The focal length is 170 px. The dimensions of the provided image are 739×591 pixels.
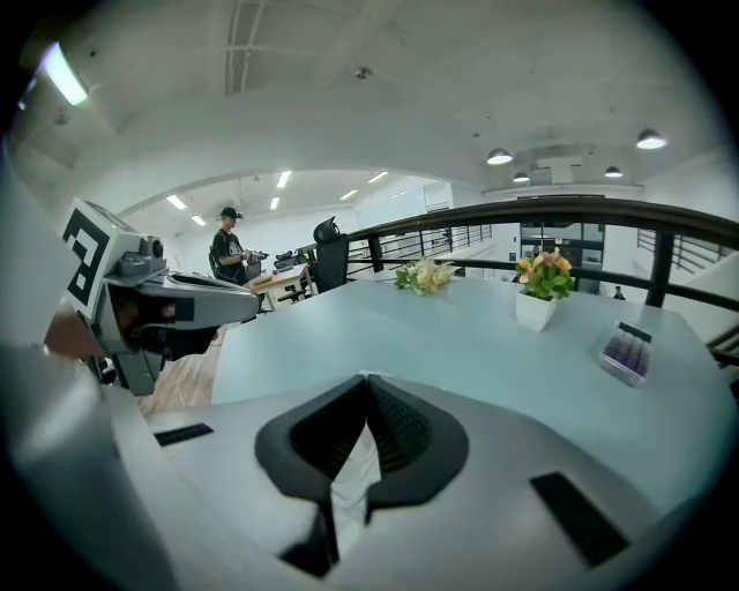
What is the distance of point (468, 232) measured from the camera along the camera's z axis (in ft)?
15.530

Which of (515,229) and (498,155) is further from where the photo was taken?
(515,229)

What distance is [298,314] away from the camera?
56.4cm

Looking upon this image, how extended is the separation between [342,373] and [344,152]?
3.005m

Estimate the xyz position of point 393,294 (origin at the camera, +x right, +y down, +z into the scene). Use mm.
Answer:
(73, 11, 572)

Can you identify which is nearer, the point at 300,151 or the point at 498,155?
the point at 300,151

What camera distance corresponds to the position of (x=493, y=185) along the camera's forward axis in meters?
4.757

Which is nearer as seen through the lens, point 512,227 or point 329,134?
point 329,134

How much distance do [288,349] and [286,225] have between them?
19.117ft

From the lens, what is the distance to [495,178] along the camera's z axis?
15.035ft

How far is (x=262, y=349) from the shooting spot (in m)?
0.381

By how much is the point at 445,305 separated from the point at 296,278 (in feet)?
4.784

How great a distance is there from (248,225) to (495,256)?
832.3cm

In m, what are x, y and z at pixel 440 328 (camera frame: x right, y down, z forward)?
(0.142, 0.076, 0.339)

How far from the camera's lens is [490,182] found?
15.352 ft

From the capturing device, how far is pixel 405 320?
1.312ft

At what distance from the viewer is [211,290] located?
0.379 ft

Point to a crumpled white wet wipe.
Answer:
(345, 486)
